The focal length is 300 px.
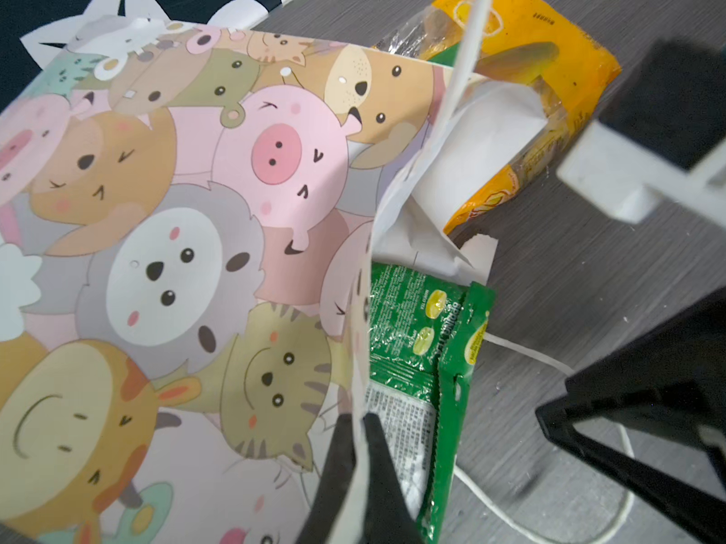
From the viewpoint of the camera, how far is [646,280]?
21.3cm

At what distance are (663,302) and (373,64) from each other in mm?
234

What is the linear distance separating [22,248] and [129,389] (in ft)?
0.317

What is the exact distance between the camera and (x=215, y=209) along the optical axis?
153 mm

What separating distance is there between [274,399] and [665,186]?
0.511 ft

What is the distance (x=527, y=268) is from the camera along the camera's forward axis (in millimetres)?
223

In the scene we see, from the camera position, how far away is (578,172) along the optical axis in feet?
0.361

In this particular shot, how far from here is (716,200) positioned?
86 mm

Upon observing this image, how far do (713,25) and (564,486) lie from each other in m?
0.373

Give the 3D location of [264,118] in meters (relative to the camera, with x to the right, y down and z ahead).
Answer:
(-0.052, -0.076, 0.157)

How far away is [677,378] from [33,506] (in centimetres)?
25.1

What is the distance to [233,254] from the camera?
0.492 feet

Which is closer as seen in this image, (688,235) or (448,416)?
(448,416)

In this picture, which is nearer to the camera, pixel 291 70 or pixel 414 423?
pixel 291 70

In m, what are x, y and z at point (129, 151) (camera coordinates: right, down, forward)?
(-0.129, -0.062, 0.162)

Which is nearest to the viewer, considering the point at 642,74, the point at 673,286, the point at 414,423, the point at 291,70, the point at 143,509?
the point at 642,74

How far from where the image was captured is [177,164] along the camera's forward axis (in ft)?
0.519

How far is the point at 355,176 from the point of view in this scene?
0.147 metres

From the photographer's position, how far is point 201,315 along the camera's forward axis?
14.6cm

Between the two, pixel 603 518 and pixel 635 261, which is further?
pixel 635 261

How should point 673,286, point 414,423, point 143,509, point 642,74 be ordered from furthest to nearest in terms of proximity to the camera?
point 673,286 → point 414,423 → point 143,509 → point 642,74

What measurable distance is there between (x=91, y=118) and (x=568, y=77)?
29.4 centimetres

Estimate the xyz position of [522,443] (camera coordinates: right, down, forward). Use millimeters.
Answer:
(99, 99, 195)
